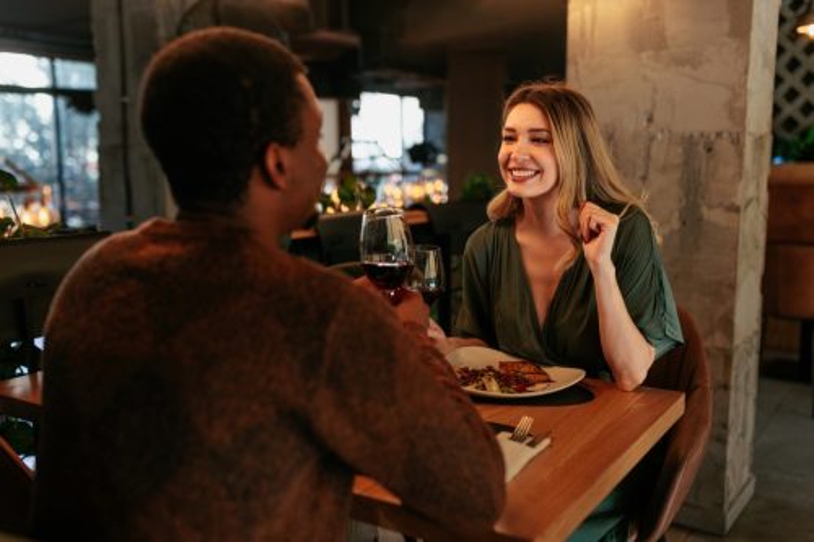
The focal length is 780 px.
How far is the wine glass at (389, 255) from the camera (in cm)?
137.5
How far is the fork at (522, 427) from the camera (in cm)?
127.4
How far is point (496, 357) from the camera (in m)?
1.652
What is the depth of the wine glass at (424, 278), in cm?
142.8
